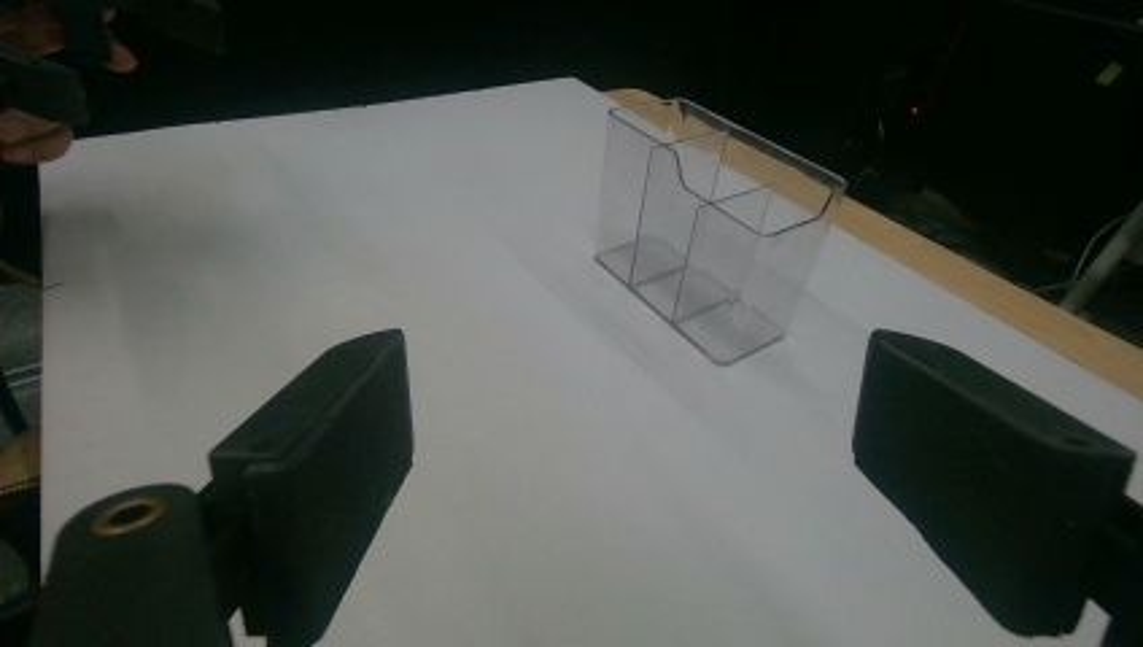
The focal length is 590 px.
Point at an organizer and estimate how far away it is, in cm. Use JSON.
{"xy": [737, 265], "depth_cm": 29.2}
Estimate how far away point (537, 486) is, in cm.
25.9
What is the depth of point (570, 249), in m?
0.41
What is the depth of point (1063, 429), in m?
0.06
